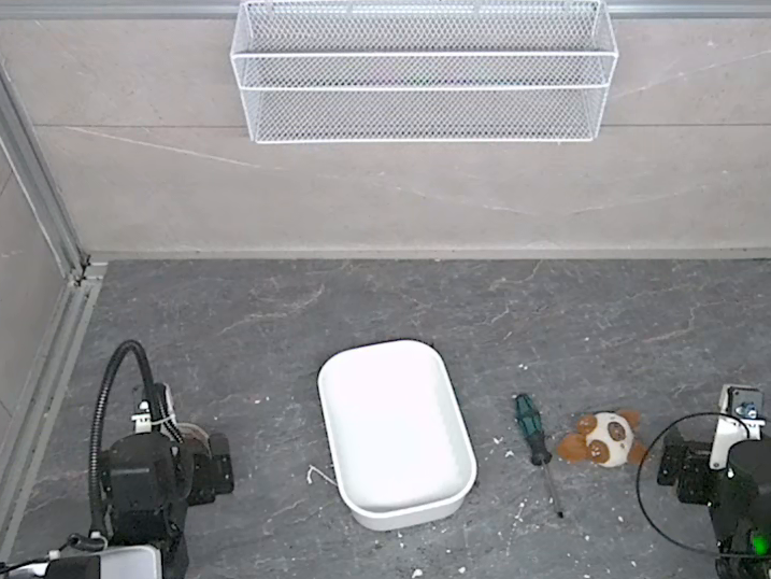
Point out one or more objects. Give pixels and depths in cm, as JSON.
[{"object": "white wire mesh basket", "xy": [299, 78], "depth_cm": 90.0}, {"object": "white plastic bin", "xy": [402, 448], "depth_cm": 101.3}]
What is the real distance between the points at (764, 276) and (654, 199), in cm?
21.4
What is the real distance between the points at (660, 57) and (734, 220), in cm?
33.8
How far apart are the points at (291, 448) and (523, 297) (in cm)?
41.4
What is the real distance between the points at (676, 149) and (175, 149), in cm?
71.0
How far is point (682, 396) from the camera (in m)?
1.068
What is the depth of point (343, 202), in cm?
118.0
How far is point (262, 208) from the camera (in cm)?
119.1
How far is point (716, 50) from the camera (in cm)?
100.3
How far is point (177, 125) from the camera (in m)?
1.073
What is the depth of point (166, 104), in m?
1.047
